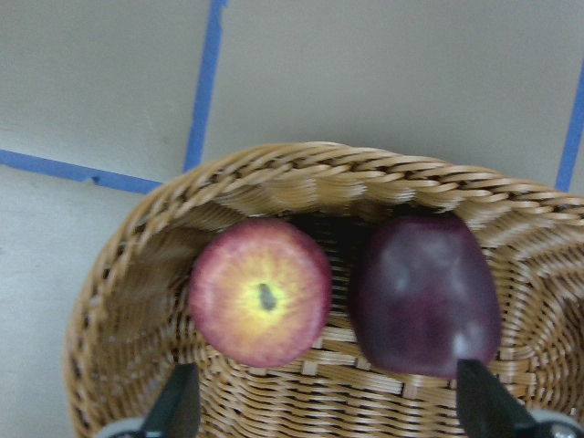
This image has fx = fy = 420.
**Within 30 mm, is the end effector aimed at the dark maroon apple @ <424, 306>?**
nope

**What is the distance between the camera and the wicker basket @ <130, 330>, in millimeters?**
228 mm

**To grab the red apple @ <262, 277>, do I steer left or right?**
left

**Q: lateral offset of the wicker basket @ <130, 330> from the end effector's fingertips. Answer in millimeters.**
left: 100 mm

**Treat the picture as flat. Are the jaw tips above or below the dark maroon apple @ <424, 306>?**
below

